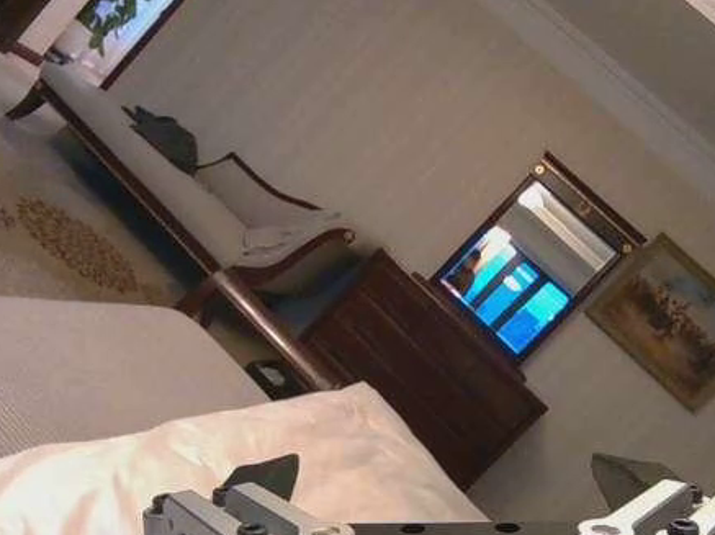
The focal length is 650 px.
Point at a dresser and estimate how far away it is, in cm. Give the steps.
Position in the image: (393, 334)
Opposite edges: (345, 291), (510, 443)
Span in the image = √((510 - 345)² + (443 - 291)²) = 224 px
Actual span ≈ 110.5 cm
Depth = focal length × actual span / span in the image = 650 × 110.5 / 224 = 320.6 cm
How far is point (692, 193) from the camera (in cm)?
349.1
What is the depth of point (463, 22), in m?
3.70
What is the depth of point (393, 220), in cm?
372.3
